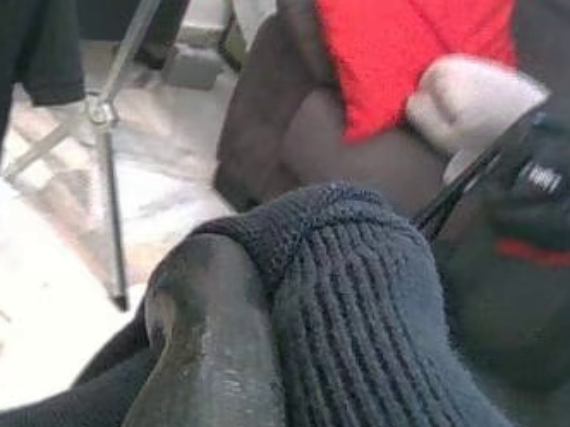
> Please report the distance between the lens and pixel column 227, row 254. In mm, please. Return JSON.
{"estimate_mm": 87}
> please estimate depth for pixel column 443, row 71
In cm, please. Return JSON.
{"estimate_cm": 134.8}
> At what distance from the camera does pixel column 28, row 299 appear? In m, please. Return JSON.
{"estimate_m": 1.135}
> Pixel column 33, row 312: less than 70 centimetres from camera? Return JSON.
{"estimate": false}
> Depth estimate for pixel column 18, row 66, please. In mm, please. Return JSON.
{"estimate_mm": 786}
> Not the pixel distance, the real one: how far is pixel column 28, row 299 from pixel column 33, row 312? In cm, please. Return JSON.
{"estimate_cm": 3.1}
